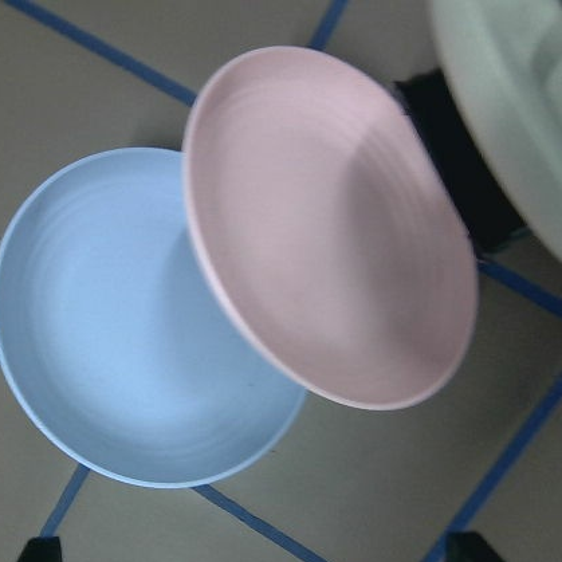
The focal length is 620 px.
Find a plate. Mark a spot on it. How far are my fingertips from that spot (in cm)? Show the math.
Where the fingertips would meet: pixel (249, 547), depth: about 16.0 cm
Plate: pixel (329, 235), depth: about 34.5 cm
Ahead = object depth - fingertip depth = 34.5 - 16.0 = 18.5 cm
Right of the fingertips: about 5.9 cm
Down from the fingertips: about -10.7 cm
Straight-line distance = sqrt(ahead^2 + right^2 + down^2) = sqrt(18.5^2 + 5.9^2 + (-10.7)^2) = 22.2 cm
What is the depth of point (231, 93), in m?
0.308
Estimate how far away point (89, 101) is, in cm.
43.3
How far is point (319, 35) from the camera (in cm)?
39.8
